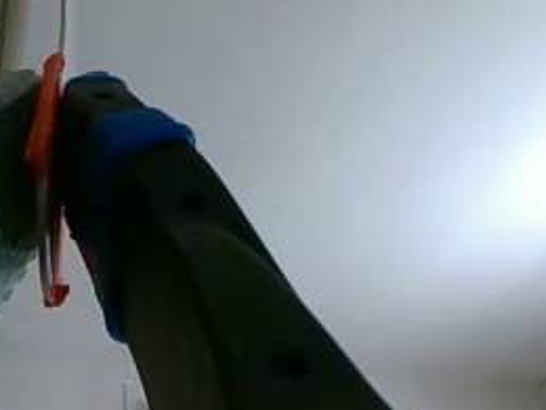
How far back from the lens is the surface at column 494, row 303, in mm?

About 2465 mm

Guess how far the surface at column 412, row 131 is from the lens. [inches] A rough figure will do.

About 66 in

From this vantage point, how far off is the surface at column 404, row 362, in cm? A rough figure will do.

About 285 cm

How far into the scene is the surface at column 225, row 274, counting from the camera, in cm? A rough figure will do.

About 8 cm

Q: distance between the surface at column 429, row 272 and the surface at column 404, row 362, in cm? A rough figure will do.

About 66 cm

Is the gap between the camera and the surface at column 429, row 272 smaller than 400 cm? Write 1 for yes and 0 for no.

1

